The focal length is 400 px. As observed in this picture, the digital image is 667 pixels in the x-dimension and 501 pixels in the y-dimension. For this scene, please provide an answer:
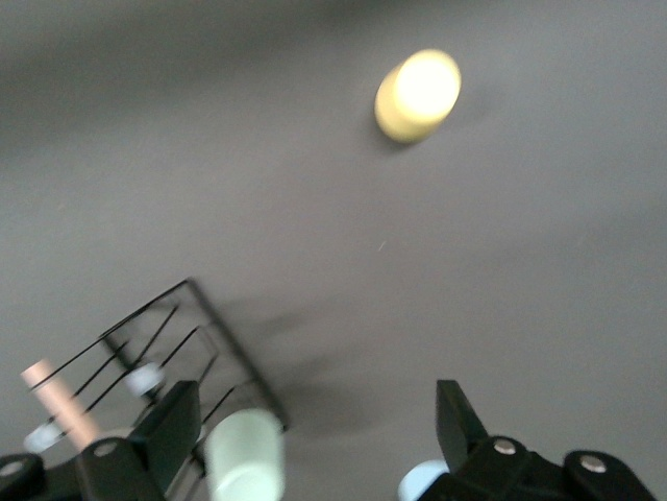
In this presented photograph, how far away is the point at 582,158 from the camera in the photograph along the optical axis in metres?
0.445

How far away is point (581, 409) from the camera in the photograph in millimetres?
505

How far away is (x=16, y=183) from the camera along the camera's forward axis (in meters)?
0.444

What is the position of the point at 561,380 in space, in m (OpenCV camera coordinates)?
(0.279, 0.159, 0.496)

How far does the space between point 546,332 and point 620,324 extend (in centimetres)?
9.0

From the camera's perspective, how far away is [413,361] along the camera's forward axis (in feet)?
1.606

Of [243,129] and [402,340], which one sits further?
[402,340]

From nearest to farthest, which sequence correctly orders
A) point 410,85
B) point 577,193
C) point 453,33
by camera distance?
point 410,85 → point 453,33 → point 577,193

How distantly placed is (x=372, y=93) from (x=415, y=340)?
0.287 m

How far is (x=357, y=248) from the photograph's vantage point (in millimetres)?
462

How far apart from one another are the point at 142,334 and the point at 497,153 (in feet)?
1.511

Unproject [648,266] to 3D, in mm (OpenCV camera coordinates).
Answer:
(368, 17, 470)

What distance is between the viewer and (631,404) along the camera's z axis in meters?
0.504

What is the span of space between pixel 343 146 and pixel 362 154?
0.073 ft

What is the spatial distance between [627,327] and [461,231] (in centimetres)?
24.2

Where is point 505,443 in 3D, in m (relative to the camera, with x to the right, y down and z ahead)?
(0.044, 0.049, 0.104)

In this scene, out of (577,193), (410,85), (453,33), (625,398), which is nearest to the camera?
(410,85)

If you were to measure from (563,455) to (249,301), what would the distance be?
44.8 cm

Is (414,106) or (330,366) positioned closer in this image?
(414,106)

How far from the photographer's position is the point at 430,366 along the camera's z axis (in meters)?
0.491

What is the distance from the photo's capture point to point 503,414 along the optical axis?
0.505 meters

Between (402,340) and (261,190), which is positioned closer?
(261,190)

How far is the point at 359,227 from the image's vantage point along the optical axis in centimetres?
45.7
